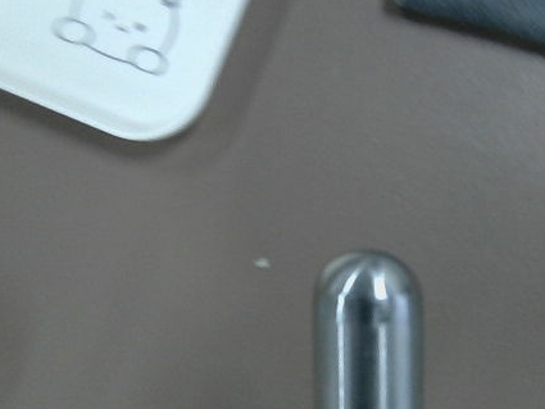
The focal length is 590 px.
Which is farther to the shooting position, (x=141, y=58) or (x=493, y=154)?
(x=141, y=58)

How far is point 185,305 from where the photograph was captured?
0.934 feet

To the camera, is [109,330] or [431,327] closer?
[431,327]

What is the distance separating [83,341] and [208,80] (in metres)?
0.140

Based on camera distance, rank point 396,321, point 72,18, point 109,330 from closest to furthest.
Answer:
point 396,321 < point 109,330 < point 72,18

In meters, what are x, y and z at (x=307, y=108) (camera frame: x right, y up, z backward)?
(0.017, 0.047, -0.289)

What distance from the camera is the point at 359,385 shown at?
134 mm

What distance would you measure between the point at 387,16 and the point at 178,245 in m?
0.151

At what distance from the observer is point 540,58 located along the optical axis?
0.277 metres

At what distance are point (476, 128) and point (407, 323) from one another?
162mm

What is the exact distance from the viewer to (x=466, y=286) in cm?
26.8

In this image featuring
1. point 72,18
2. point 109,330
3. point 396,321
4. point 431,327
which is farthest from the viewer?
point 72,18

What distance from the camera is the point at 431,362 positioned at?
0.870 feet

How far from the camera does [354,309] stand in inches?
5.45

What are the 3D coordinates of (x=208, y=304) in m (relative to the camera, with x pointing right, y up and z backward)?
(-0.030, -0.048, -0.283)

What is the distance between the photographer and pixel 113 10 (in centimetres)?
30.8

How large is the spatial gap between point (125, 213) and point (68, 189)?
0.103 feet

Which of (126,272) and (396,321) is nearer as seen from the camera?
(396,321)

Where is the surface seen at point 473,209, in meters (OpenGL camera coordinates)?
(0.094, -0.002, -0.272)

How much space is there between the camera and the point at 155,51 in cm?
30.2

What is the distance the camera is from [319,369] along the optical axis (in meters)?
0.140

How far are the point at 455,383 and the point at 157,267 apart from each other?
15.1 cm

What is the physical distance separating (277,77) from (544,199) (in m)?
0.140
